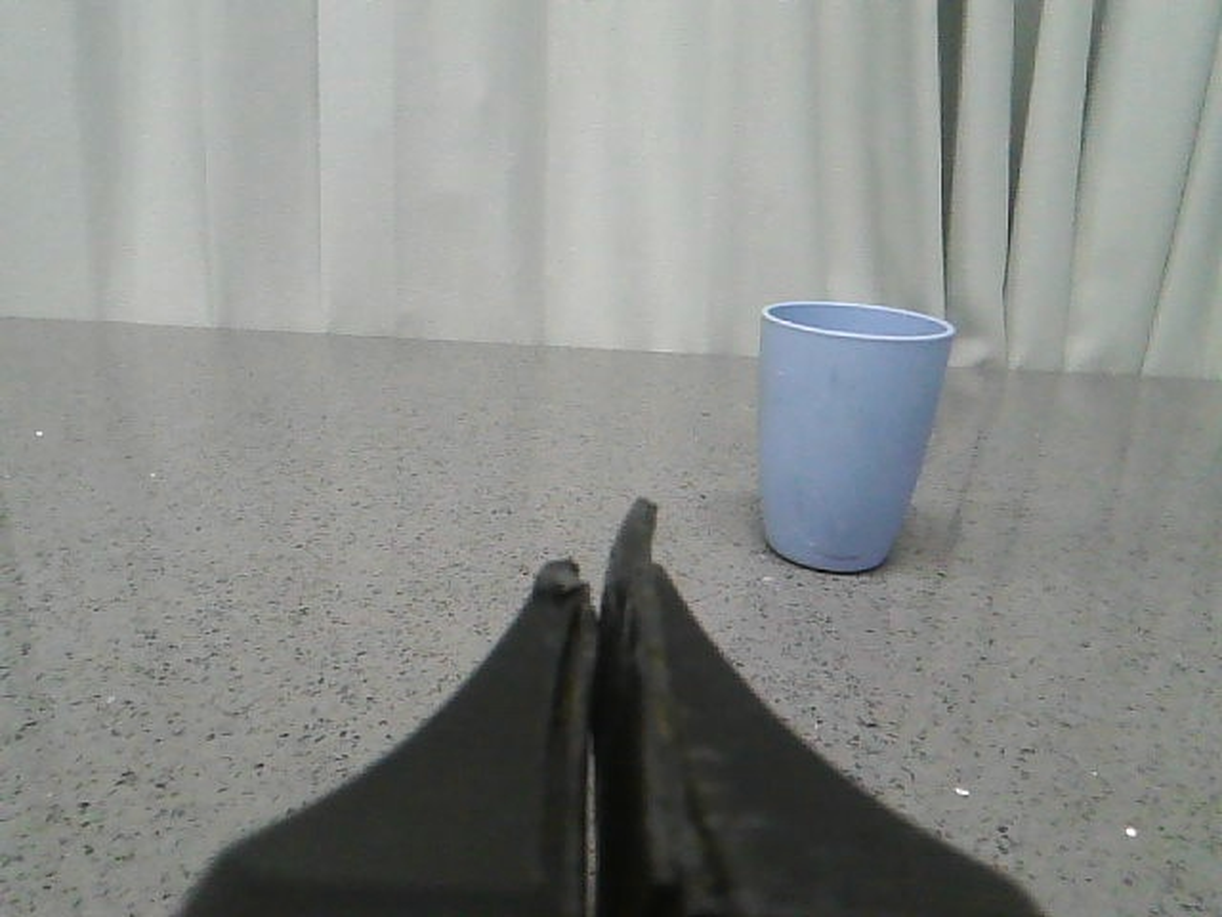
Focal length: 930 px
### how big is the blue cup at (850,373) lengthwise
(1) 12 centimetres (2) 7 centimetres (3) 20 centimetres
(1) 12 centimetres

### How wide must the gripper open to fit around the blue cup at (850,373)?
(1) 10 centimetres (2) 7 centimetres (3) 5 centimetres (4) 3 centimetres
(2) 7 centimetres

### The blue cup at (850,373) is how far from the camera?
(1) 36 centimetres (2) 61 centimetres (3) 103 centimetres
(1) 36 centimetres

